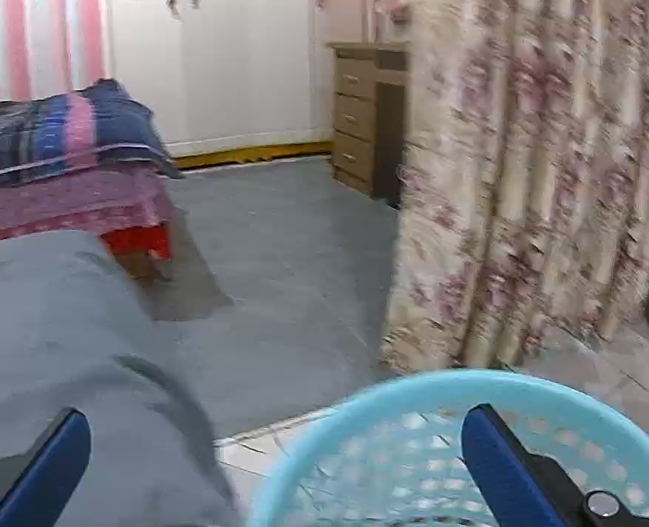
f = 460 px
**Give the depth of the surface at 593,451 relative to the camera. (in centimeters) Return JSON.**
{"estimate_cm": 25.3}

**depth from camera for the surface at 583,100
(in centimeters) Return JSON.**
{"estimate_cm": 75.5}

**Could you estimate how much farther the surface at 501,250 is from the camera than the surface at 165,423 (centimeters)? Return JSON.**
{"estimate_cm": 57.3}

